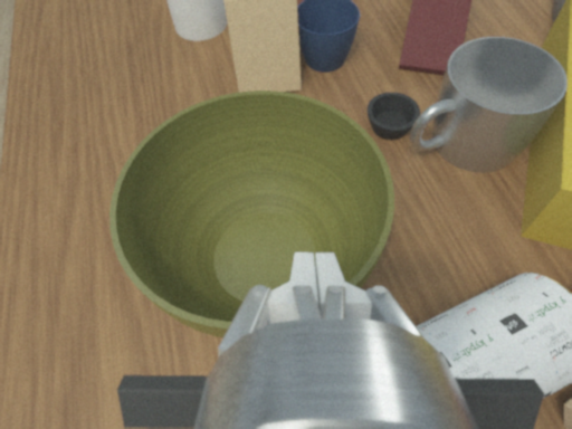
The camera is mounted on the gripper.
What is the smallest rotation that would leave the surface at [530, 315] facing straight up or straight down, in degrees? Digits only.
11
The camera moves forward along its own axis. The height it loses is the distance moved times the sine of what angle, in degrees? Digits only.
58
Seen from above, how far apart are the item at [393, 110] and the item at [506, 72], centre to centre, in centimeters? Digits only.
8.5
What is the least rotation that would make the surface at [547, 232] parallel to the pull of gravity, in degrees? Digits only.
0
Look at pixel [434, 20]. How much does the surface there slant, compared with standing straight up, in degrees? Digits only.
67
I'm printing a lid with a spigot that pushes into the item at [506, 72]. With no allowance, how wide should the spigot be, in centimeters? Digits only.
9.3
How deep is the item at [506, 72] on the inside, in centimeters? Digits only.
8.2
